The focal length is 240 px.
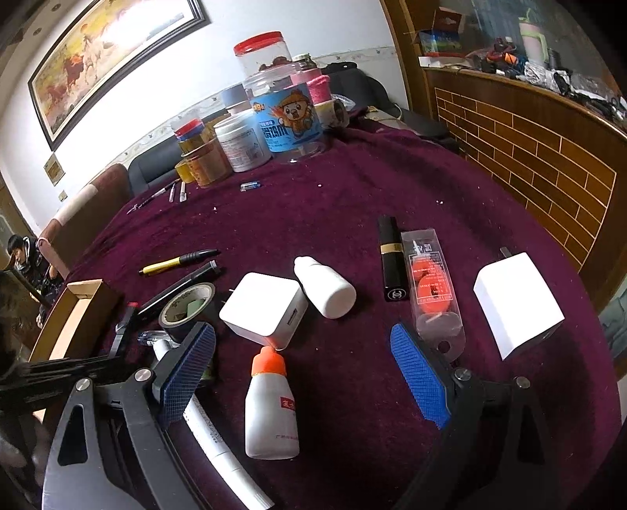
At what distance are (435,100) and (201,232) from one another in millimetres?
1255

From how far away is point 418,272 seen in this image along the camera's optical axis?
14.6 cm

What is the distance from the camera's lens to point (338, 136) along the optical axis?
366 millimetres

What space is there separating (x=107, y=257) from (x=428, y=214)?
56.1 cm

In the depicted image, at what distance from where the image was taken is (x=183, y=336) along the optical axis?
161mm

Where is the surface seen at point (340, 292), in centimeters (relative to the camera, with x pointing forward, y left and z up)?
(14.3, -2.4, -2.1)

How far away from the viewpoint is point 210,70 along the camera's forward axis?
1.17 m

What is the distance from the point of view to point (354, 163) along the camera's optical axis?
300 millimetres

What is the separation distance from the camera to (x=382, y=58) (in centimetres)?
115.1

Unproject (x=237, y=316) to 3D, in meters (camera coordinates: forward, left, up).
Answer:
(0.156, 0.043, -0.040)

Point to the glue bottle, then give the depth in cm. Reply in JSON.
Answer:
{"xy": [270, 408], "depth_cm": 10.2}

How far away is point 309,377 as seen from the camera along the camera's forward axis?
5.28 inches

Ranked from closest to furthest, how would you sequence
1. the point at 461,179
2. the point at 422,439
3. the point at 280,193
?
the point at 422,439 < the point at 461,179 < the point at 280,193

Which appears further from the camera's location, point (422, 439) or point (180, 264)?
point (180, 264)

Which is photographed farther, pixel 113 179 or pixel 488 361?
pixel 113 179

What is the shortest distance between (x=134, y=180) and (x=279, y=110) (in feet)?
5.25

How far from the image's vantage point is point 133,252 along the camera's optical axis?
35.2 cm

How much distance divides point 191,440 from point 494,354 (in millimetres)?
200
